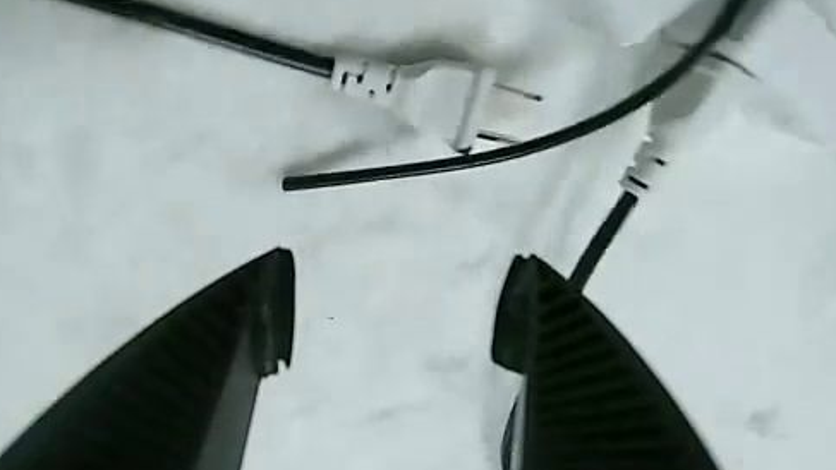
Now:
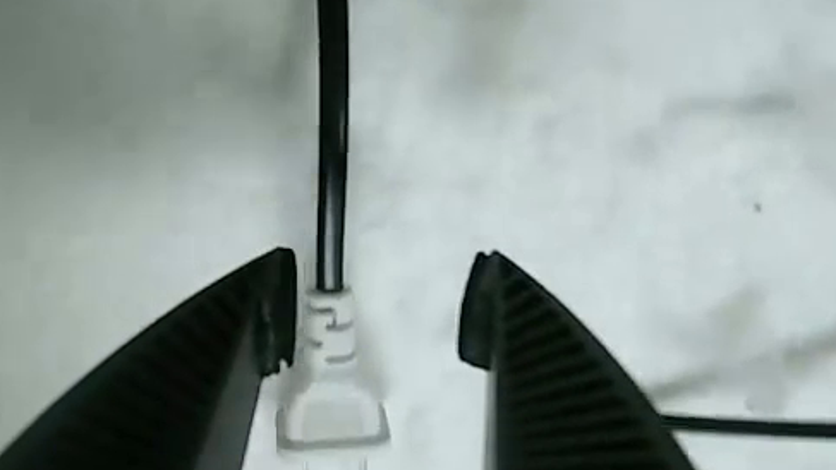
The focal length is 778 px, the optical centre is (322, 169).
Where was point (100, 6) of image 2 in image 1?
out of view
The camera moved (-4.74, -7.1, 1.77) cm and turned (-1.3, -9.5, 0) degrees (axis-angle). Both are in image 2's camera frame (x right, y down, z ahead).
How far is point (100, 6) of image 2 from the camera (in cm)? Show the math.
Same point in image 1: out of view, so can't triangulate
Depth by eye: about 13.8 cm
